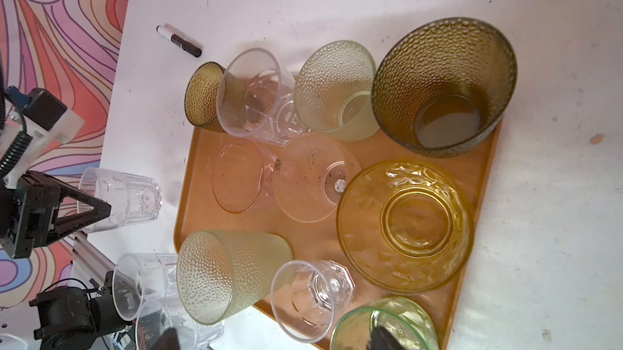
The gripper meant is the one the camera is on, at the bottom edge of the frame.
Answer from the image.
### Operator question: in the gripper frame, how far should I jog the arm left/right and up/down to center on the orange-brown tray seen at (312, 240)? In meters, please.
right 0.052; down 0.110

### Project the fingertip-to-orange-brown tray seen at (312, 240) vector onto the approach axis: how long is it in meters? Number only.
0.195

